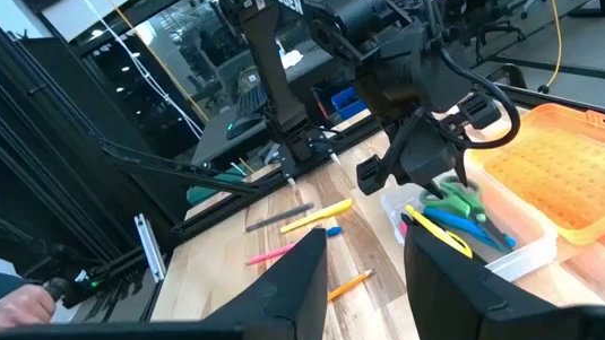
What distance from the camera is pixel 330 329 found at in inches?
15.97

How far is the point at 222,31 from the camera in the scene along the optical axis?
11.318 ft

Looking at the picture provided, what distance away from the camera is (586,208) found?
35.0 centimetres

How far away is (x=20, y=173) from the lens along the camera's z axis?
250.8 centimetres

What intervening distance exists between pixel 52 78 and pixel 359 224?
260.6 centimetres

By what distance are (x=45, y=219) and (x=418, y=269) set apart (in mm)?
3166

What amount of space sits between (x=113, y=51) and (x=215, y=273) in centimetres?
328.0

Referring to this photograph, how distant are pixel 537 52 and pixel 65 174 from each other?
3600mm

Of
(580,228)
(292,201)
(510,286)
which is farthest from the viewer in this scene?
(292,201)

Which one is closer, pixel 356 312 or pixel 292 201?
pixel 356 312

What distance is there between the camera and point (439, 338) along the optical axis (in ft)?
0.242

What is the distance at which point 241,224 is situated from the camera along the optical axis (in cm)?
75.6

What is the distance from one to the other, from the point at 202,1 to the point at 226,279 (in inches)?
130.07

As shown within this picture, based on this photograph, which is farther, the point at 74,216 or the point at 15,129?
the point at 74,216

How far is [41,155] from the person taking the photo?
253.5cm

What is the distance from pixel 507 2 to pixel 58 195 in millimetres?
4186

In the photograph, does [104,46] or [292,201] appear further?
[104,46]

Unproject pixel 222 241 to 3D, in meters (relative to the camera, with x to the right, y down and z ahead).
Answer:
(-0.158, 0.142, 0.738)

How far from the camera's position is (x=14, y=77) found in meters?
0.670

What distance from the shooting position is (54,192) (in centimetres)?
260.3

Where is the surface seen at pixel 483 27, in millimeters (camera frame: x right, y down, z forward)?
(1702, -1339, 3322)

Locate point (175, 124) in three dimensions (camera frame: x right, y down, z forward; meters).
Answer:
(-1.191, -0.427, 3.567)

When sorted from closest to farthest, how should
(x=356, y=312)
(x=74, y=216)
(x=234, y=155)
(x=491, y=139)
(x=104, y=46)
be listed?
(x=356, y=312), (x=491, y=139), (x=234, y=155), (x=74, y=216), (x=104, y=46)
